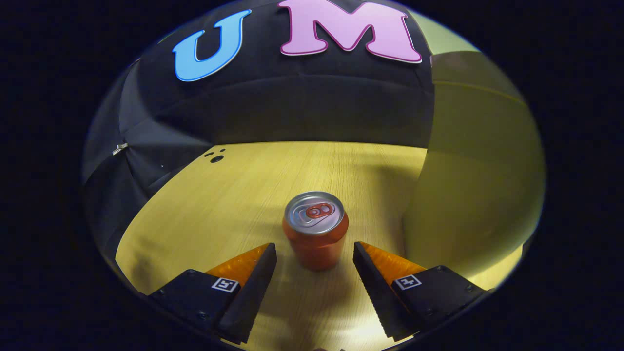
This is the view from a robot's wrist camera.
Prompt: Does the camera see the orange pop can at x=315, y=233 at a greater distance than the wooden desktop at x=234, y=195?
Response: No.

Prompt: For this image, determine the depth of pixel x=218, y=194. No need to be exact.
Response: Its depth is about 33 cm.

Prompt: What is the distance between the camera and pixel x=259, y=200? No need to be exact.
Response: Roughly 31 cm.

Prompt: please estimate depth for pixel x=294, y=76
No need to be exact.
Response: I'd say 32 cm.

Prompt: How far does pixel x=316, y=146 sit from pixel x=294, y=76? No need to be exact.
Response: Roughly 26 cm.

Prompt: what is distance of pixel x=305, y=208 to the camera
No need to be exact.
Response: 15 cm or so.

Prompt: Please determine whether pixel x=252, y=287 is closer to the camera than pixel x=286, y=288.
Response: Yes.

